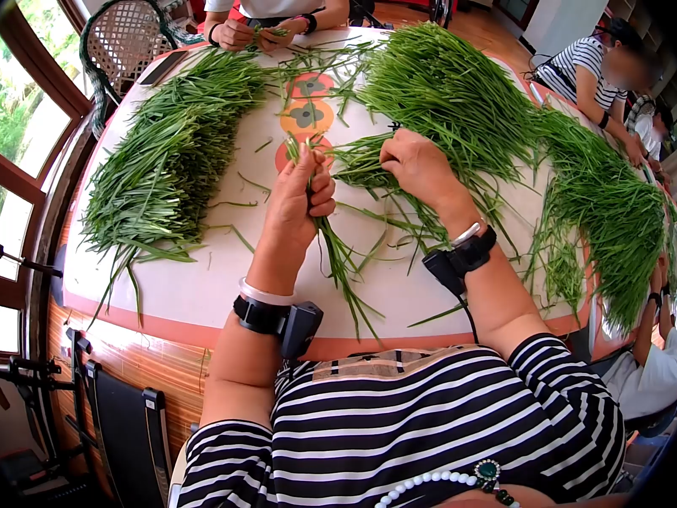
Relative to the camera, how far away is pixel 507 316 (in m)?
0.27

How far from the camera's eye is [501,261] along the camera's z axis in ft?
0.92

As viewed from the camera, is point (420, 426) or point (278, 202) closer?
point (420, 426)

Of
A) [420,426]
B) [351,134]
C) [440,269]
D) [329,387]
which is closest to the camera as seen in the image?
[420,426]

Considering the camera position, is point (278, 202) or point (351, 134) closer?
point (278, 202)

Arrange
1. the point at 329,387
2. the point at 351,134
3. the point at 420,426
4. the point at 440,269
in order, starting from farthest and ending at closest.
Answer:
the point at 351,134
the point at 440,269
the point at 329,387
the point at 420,426

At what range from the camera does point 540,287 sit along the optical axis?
0.36m

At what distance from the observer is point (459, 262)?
0.32 metres

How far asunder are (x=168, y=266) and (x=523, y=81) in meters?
1.46

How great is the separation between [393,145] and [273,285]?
0.791 feet

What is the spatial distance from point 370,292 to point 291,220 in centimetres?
15.0

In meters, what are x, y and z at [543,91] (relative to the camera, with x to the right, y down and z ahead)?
(0.652, -0.491, 0.493)

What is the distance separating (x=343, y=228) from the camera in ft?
1.22

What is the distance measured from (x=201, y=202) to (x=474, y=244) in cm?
39.3

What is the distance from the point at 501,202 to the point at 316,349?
0.39 m

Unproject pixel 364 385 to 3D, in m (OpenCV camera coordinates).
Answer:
(0.027, 0.131, 0.235)

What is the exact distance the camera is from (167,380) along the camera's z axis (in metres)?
0.92

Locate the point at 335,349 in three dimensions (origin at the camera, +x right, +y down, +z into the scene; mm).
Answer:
(-4, 129, 333)

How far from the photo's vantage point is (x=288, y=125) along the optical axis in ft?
1.35

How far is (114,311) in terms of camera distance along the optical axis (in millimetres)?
322

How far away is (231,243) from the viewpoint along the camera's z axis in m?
0.37

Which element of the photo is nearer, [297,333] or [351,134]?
[297,333]

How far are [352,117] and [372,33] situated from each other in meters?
0.37
